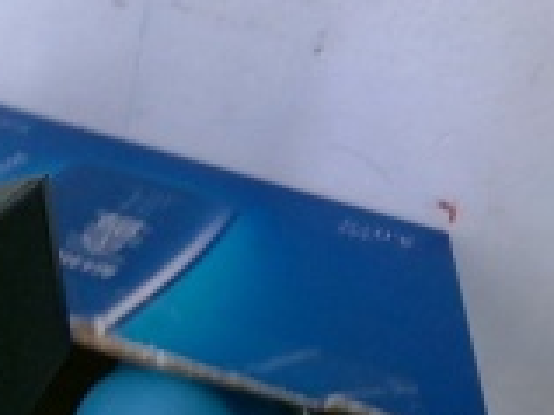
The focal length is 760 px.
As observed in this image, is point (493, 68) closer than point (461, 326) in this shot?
No

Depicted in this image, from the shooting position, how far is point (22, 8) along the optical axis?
0.336 meters

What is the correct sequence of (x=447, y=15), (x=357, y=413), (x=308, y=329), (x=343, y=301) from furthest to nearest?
(x=447, y=15) > (x=343, y=301) > (x=308, y=329) > (x=357, y=413)

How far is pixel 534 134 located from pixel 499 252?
0.187ft

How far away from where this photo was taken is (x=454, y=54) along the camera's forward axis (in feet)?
1.039

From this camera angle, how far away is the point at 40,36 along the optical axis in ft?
1.110

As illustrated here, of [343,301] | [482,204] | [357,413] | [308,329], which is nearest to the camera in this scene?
[357,413]

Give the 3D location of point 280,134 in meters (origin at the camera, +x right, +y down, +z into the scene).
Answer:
(0.002, -0.033, 0.337)

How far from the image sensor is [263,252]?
0.883ft

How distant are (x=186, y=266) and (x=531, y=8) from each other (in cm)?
18.1

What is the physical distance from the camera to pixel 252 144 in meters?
0.340

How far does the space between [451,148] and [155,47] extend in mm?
137

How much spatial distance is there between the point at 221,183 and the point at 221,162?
0.021 meters

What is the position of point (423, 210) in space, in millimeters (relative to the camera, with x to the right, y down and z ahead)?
(67, 2, 339)

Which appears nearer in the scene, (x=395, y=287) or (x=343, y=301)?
(x=343, y=301)

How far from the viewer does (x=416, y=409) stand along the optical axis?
0.199 metres

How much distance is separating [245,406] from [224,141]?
15.8 cm

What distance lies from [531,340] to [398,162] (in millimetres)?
108

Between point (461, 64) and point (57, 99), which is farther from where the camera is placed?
point (57, 99)

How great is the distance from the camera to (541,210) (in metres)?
0.332

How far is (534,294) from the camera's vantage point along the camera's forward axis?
0.345m

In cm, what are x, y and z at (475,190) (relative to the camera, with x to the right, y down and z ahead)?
(9.0, -0.8, 33.3)

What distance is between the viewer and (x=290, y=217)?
0.308m
